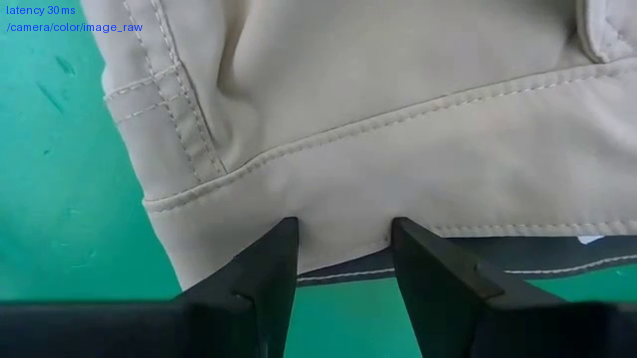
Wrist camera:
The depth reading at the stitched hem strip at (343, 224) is 109 millimetres.
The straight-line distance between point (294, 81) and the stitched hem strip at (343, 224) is 50 millimetres.
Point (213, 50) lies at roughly 97 millimetres from the camera.
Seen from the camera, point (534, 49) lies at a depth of 98 millimetres.
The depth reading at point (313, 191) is 106 millimetres.
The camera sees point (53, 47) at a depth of 95 millimetres.
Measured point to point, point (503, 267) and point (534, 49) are 73 millimetres apart.
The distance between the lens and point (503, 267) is 114 millimetres.
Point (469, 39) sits 98 millimetres from the camera.
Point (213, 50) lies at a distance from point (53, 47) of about 48 millimetres.
